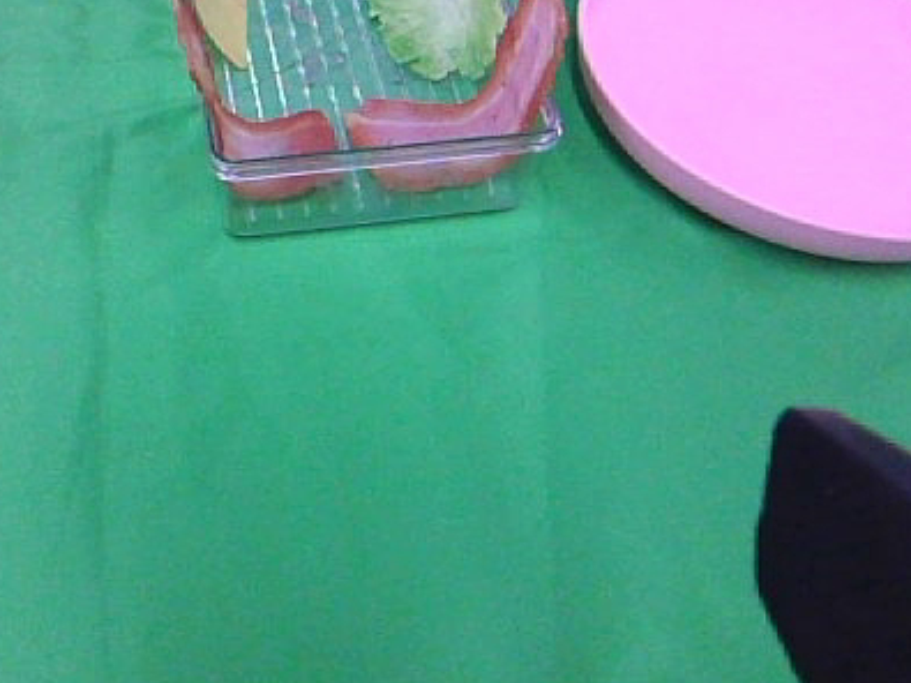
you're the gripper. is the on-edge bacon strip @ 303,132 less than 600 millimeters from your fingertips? Yes
